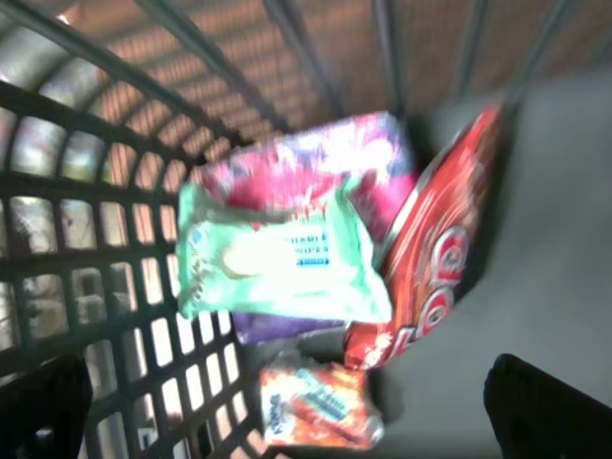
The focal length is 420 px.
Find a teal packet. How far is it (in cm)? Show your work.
Position in the image: (267, 263)
Edges: (177, 250), (371, 255)
Apparent size = √((371 − 177)² + (255 − 250)²) = 194 px
True size ≈ 11.0 cm
Distance = focal length × true size / apparent size = 420 × 11.0 / 194 = 23.8 cm
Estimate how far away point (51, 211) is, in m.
0.183
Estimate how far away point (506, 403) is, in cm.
8.6
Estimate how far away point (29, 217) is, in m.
0.174
